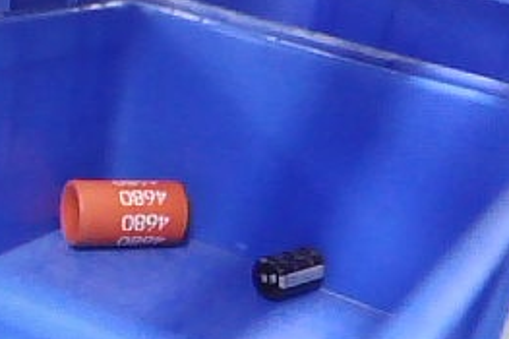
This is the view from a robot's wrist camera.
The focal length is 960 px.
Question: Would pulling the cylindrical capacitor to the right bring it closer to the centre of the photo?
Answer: yes

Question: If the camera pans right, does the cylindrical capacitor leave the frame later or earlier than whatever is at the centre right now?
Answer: earlier

